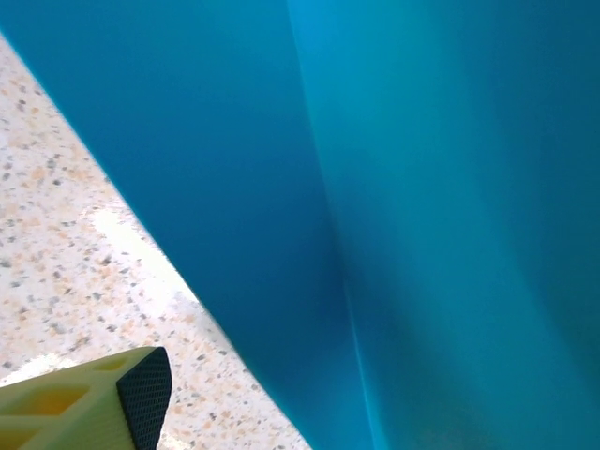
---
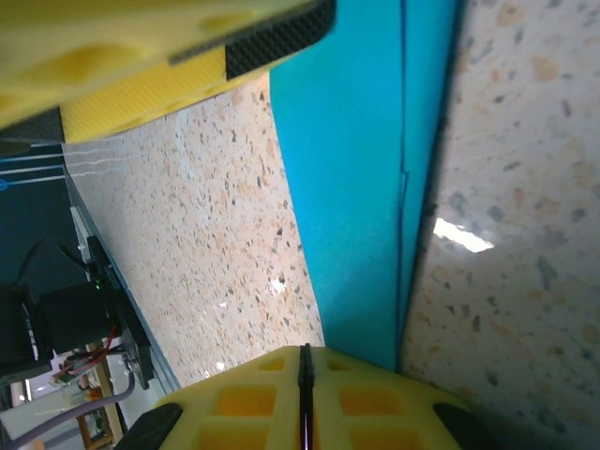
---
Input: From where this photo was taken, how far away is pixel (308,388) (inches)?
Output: Close to 3.0 in.
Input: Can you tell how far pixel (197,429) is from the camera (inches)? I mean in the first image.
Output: Roughly 5.2 in from the viewpoint.
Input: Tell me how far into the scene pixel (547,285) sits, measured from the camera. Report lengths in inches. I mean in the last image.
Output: Roughly 1.9 in.
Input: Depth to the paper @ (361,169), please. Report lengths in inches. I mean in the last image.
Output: 2.6 in, roughly.
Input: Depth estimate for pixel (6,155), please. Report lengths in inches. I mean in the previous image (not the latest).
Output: 4.9 in, roughly.
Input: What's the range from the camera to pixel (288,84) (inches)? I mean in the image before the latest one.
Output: It's roughly 4.2 in from the lens.
